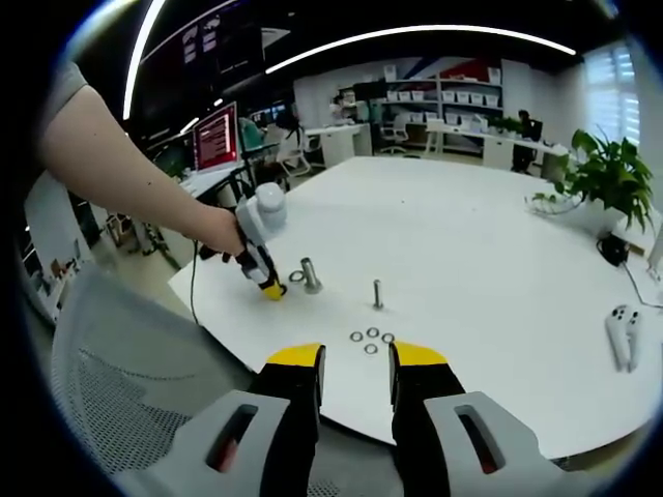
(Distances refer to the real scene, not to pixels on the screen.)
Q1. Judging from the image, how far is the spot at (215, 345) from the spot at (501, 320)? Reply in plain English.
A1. Roughly 0.490 metres.

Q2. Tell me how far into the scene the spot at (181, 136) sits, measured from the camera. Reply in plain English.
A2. It's roughly 3.199 metres from the lens.

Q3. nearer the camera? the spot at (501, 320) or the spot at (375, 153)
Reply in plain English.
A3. The spot at (501, 320), by the look of it.

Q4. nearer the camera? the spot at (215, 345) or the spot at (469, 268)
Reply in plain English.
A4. The spot at (215, 345) is the nearer one.

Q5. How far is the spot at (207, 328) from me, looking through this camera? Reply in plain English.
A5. It's about 0.338 metres away.

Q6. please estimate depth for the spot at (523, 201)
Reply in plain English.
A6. Maybe 0.589 metres.

